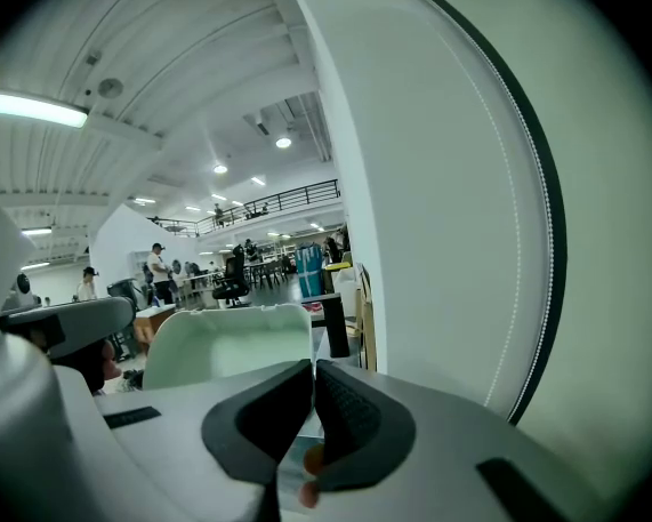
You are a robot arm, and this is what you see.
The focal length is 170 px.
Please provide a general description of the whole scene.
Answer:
A gripper with black jaws is in the foreground, with a pale green container just beyond it and a large pale curved surface on the right. Behind them is a spacious white room with people, chairs, tables and an upper level with a railing. Bright lights are mounted on the ceiling.
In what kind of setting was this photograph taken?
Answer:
A large indoor workspace
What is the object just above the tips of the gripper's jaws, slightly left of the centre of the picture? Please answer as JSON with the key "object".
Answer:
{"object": "pale green container"}
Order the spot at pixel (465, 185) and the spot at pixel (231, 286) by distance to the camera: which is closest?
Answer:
the spot at pixel (465, 185)
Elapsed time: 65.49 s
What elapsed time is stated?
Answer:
65.49 s
